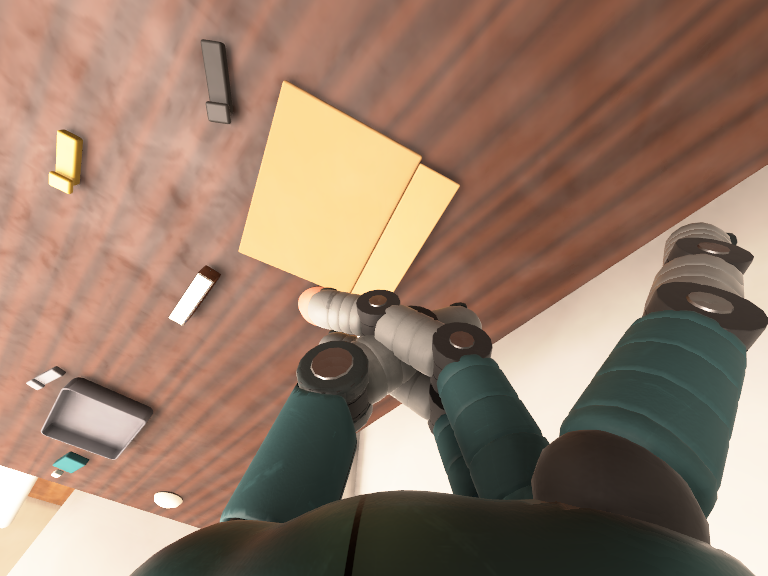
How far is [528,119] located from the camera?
9.63 inches

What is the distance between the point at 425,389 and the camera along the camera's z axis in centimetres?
10.7

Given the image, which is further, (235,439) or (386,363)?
(235,439)

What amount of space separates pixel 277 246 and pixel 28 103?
0.708ft

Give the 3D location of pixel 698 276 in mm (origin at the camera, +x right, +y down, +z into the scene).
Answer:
(75, -3, 74)

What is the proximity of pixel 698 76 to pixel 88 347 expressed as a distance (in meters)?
0.671

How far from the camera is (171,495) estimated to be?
605 millimetres

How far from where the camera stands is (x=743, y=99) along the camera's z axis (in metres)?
0.234

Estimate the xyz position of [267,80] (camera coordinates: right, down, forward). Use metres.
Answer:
(-0.088, -0.157, 0.235)

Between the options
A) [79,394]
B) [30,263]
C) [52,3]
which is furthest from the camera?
[79,394]

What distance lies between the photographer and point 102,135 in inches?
10.18

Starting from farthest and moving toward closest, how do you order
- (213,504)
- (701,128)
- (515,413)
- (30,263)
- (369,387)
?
(213,504), (30,263), (701,128), (369,387), (515,413)

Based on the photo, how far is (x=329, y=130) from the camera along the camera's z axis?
247 millimetres

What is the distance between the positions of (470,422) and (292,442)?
4.3 centimetres

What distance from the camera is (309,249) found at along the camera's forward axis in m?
0.305

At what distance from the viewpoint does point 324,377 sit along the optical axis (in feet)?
0.305

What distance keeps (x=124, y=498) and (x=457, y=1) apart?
3.101ft

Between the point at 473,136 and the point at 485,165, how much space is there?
26 mm

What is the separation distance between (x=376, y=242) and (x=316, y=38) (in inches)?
6.31

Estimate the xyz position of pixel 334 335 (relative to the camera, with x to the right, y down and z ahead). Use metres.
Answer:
(-0.021, 0.020, 0.133)

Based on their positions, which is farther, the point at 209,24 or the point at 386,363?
the point at 209,24

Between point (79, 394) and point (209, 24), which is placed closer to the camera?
point (209, 24)

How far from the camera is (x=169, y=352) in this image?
397mm
